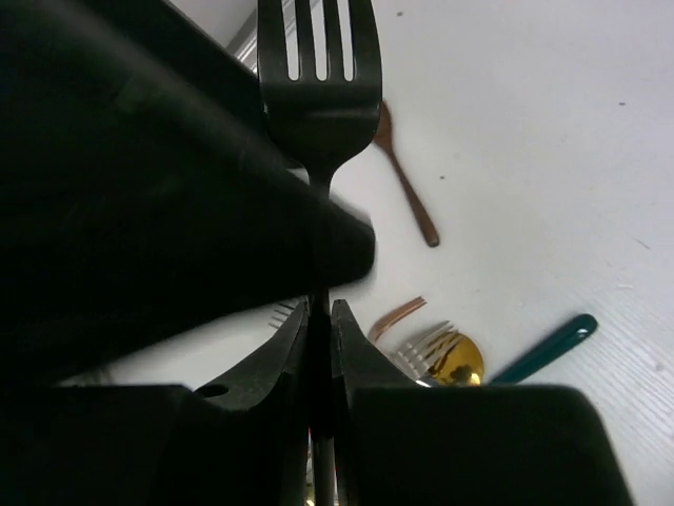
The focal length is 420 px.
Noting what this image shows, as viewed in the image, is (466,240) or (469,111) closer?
(466,240)

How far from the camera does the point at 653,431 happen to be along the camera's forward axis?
0.258 m

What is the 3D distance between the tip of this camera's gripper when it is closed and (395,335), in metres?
0.198

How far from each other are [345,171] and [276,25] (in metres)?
0.302

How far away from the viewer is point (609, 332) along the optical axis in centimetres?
27.9

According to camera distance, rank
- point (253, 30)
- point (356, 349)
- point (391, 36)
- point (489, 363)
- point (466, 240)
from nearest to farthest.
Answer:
1. point (356, 349)
2. point (489, 363)
3. point (466, 240)
4. point (391, 36)
5. point (253, 30)

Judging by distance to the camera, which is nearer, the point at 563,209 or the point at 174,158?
the point at 174,158

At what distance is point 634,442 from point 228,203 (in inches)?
12.25

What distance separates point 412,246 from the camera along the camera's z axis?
348 mm

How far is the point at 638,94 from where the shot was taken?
306 millimetres

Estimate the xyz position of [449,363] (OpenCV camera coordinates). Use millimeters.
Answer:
(82, 79, 309)

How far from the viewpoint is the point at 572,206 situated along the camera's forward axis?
1.005ft

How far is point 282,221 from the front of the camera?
67mm

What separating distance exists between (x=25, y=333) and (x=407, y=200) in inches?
12.61

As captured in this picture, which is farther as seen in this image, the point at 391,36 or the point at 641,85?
the point at 391,36

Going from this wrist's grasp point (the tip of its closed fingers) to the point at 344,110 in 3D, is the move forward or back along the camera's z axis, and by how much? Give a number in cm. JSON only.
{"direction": "back", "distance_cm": 5.6}

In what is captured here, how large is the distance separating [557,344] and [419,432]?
11.59 inches

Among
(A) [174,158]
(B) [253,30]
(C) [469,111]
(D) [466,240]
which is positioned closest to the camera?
(A) [174,158]

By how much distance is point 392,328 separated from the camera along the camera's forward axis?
1.108ft

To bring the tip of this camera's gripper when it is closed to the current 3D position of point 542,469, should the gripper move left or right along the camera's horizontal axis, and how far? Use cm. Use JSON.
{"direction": "right", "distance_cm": 2.0}

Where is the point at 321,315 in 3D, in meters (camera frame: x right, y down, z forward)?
(-0.005, 0.018, 0.123)

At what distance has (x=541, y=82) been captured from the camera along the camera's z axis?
0.336 m

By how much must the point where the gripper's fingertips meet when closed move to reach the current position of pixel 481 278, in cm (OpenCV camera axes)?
(11.5, -0.2, 17.1)

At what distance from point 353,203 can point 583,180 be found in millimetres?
184

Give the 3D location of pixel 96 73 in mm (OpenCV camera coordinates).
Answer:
(-28, -21, 48)

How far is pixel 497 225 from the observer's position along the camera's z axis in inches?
12.78

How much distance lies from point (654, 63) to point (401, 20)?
218 mm
